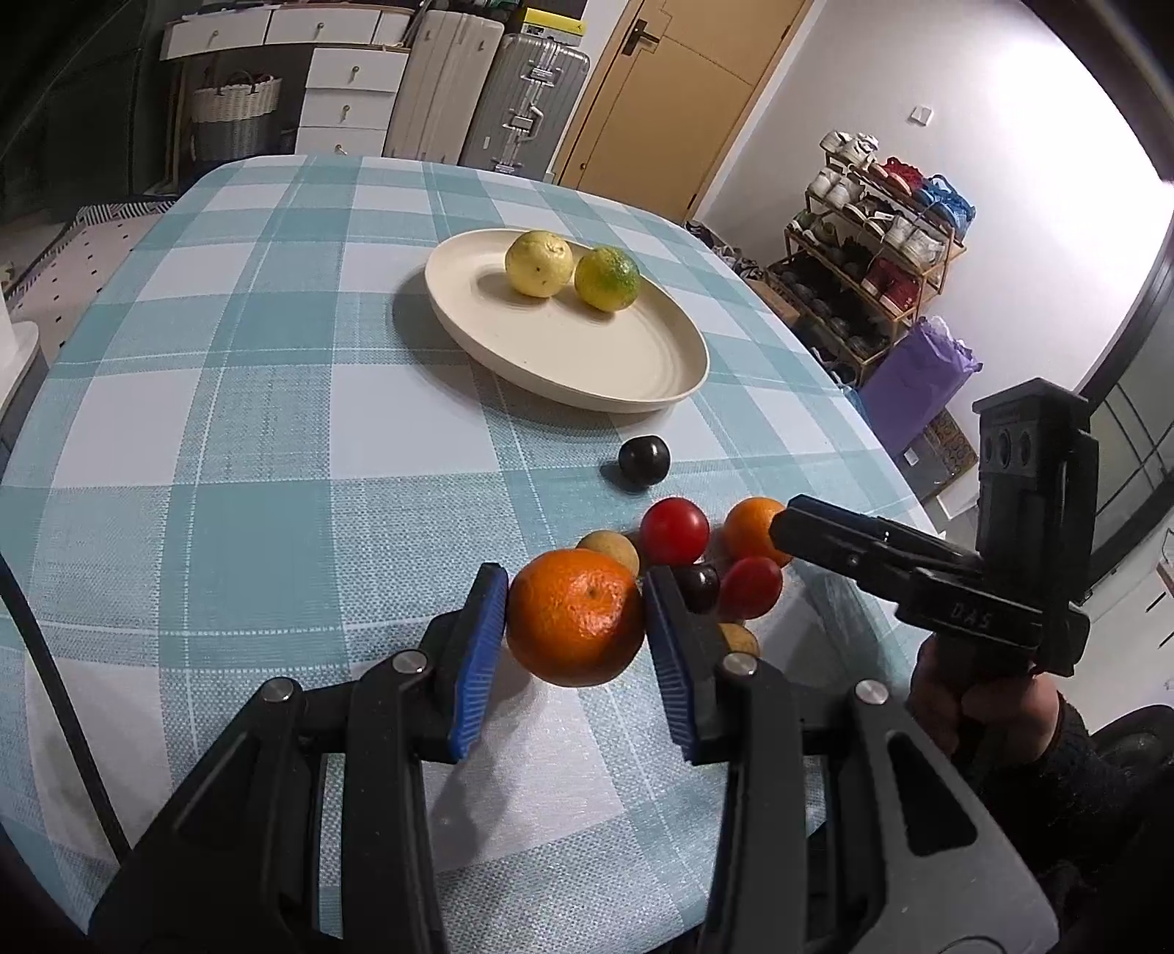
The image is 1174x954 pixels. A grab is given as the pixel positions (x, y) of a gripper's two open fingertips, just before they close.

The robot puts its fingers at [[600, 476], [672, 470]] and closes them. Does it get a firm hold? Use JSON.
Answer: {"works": true}

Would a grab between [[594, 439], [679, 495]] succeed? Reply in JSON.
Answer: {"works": false, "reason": "blocked"}

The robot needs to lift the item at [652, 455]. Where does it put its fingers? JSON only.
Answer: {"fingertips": [[588, 486], [677, 453]]}

